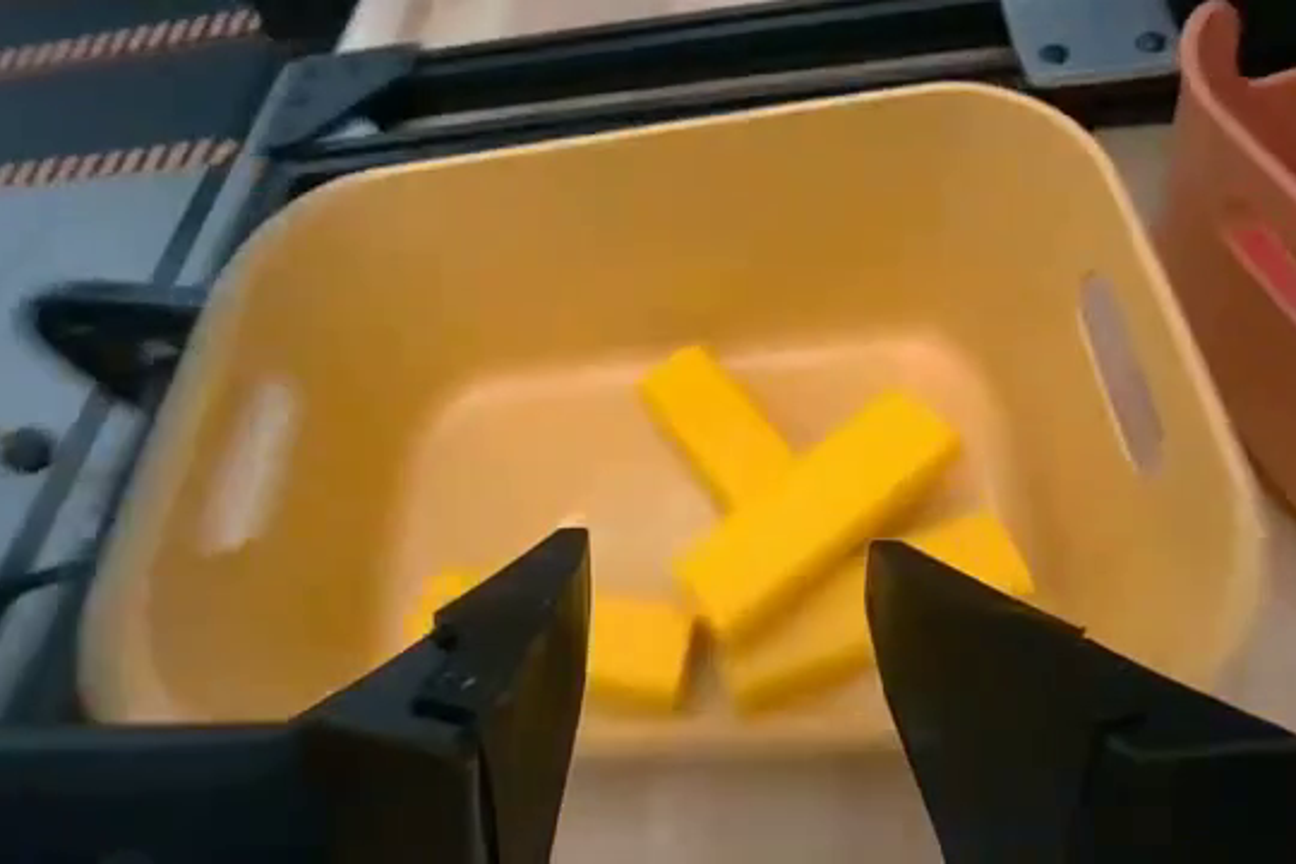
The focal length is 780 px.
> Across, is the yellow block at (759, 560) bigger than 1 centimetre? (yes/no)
yes
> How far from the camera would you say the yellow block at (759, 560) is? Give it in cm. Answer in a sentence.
The camera depth at the yellow block at (759, 560) is 18.9 centimetres.
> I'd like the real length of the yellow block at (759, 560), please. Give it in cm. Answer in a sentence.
In real life, the yellow block at (759, 560) is about 7.8 centimetres long.
